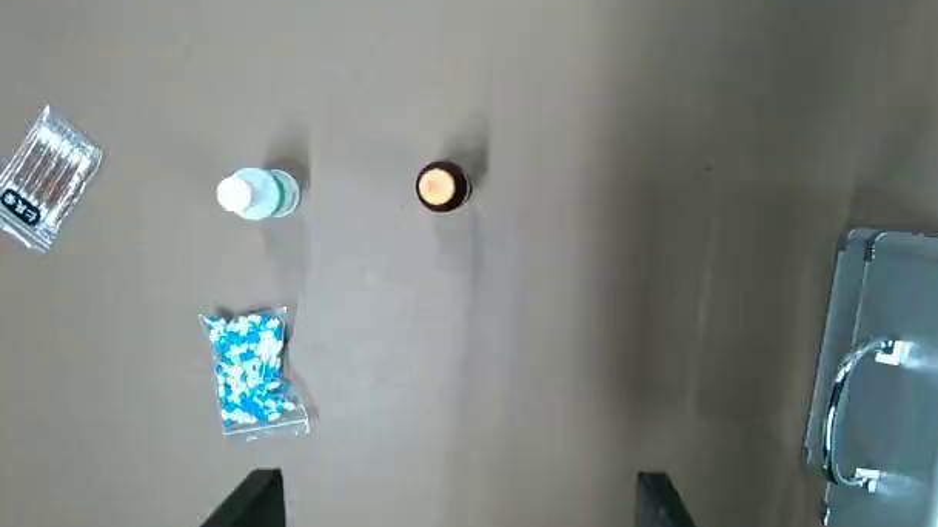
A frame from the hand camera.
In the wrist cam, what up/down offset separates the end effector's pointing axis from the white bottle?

Up: 0.085 meters

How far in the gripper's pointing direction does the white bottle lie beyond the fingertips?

Approximately 0.360 meters

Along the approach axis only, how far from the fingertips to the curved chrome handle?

Approximately 0.259 meters

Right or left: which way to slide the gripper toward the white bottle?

Left

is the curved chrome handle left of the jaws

No

